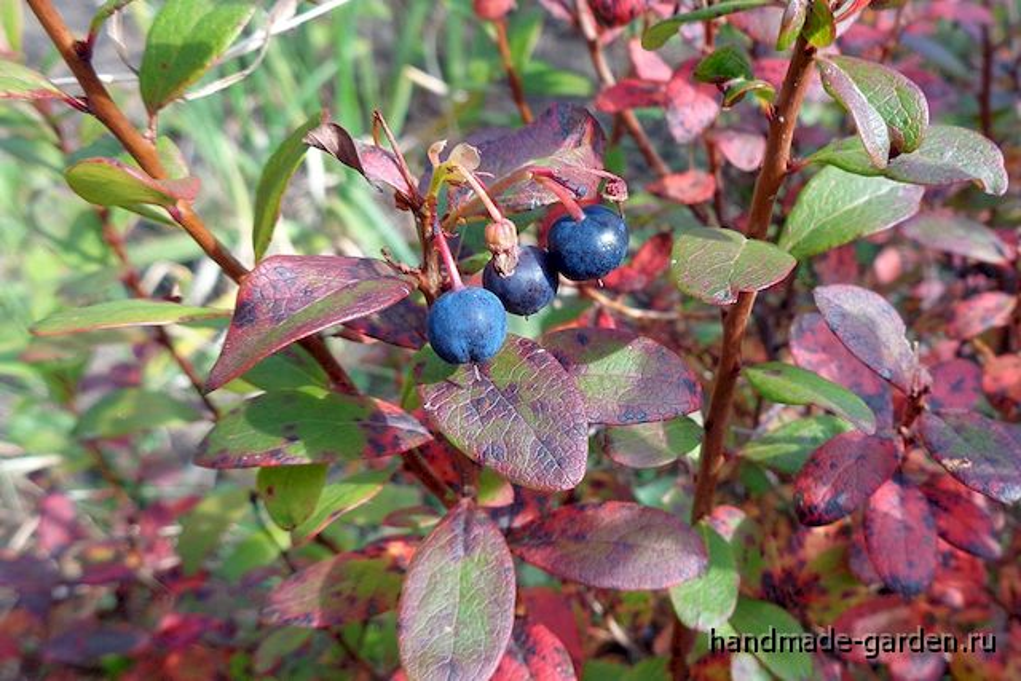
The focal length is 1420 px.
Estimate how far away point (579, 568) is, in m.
0.17
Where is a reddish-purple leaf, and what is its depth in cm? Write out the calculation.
Location: (300, 305)
Opposite edges: (209, 372), (386, 265)
Apparent span = sqrt((386 - 209)^2 + (372 - 265)^2) = 207 px
Actual span: about 2.1 cm
Depth = focal length * actual span / apparent span = 1420 * 2.1 / 207 = 14.4 cm
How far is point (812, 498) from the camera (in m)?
0.17
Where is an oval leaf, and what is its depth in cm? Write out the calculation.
Location: (308, 431)
Opposite edges: (203, 440), (428, 431)
Apparent span = sqrt((428 - 203)^2 + (440 - 431)^2) = 225 px
Actual span: about 2.6 cm
Depth = focal length * actual span / apparent span = 1420 * 2.6 / 225 = 16.4 cm
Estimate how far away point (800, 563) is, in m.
0.21
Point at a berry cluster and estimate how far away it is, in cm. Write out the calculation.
Location: (525, 284)
Opposite edges: (433, 346), (622, 219)
Apparent span = sqrt((622 - 433)^2 + (346 - 219)^2) = 228 px
Actual span: about 2.3 cm
Depth = focal length * actual span / apparent span = 1420 * 2.3 / 228 = 14.3 cm
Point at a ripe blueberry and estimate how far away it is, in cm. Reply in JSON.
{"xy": [589, 243], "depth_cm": 14.4}
